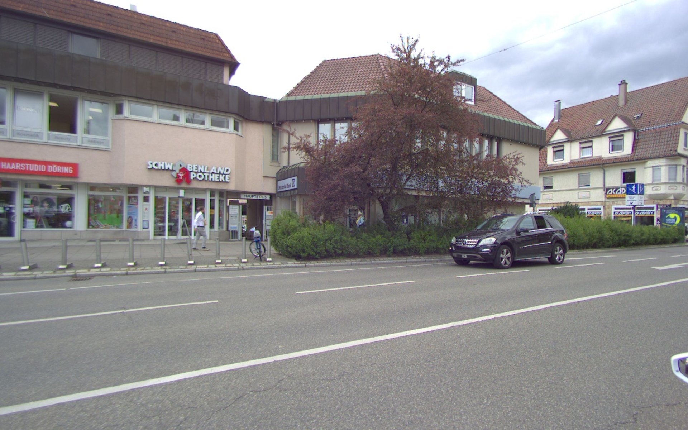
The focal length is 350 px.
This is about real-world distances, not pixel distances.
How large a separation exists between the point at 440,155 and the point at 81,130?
55.8 ft

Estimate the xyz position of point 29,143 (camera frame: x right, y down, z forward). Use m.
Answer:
(-14.11, -3.19, 15.72)

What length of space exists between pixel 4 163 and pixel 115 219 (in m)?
4.90

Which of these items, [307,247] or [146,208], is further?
[146,208]

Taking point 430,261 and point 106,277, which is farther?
point 430,261

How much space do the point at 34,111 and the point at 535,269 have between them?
21226mm

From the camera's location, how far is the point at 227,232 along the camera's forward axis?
68.5 ft

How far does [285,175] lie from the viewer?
19785mm

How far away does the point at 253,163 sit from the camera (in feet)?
69.0

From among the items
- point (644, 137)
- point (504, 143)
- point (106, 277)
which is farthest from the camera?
point (644, 137)

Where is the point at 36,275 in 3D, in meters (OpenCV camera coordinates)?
(-7.97, 1.42, 9.08)

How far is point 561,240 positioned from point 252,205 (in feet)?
66.4

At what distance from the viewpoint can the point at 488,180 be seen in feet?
54.9

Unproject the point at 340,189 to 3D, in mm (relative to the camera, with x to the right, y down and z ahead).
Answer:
(-230, -1053, 13570)

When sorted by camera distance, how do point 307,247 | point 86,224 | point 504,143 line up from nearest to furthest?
point 307,247
point 86,224
point 504,143

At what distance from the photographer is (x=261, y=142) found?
835 inches

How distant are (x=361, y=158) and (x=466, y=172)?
511 centimetres

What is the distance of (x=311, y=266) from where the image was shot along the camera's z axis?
1099cm

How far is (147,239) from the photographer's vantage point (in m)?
16.4

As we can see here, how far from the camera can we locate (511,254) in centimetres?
1130

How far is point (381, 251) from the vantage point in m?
14.3

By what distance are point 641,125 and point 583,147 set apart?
5199 millimetres

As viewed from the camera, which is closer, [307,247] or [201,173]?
[307,247]
